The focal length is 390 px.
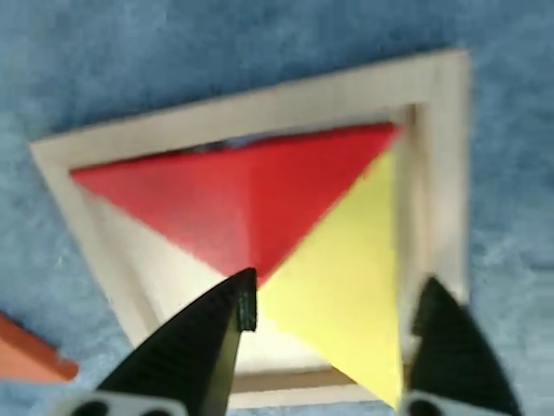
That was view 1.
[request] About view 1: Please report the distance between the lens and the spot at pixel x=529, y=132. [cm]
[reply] 10.6 cm
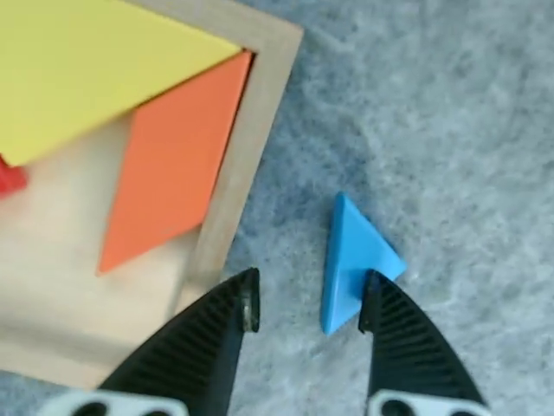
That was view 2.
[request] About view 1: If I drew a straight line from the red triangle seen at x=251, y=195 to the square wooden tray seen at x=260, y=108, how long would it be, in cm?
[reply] 2.5 cm
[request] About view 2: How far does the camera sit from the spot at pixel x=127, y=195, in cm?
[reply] 10.7 cm
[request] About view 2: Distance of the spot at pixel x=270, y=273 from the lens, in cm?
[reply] 12.6 cm
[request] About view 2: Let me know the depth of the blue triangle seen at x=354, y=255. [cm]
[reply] 12.1 cm
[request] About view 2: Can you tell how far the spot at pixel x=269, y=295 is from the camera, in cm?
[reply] 12.7 cm
